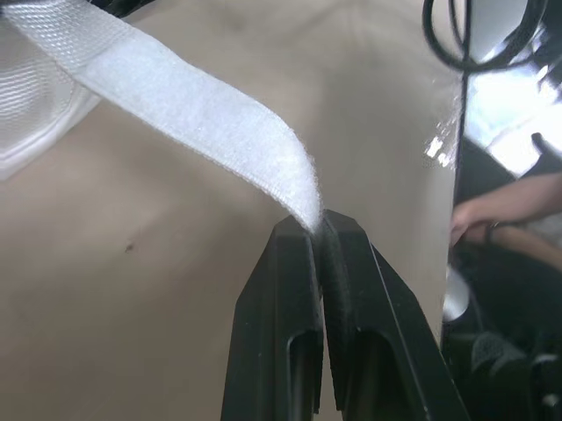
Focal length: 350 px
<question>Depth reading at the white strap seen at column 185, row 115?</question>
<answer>From where the picture was taken, the white strap seen at column 185, row 115 is about 7.8 centimeters away.</answer>
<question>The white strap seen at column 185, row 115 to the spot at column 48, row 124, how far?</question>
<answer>The direct distance between the white strap seen at column 185, row 115 and the spot at column 48, row 124 works out to 6.3 centimeters.</answer>
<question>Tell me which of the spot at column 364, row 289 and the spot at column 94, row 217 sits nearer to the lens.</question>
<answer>Between the spot at column 364, row 289 and the spot at column 94, row 217, the one that comes first in depth is the spot at column 364, row 289.</answer>
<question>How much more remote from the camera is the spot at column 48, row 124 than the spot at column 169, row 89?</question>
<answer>Seen from the camera, the spot at column 48, row 124 lies further off than the spot at column 169, row 89 by about 3.0 centimeters.</answer>
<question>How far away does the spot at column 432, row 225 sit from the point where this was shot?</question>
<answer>The distance between the camera and the spot at column 432, row 225 comes out to 19.7 centimeters.</answer>
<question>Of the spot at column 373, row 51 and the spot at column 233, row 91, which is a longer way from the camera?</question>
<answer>Of the spot at column 373, row 51 and the spot at column 233, row 91, the one farther from the camera is the spot at column 373, row 51.</answer>
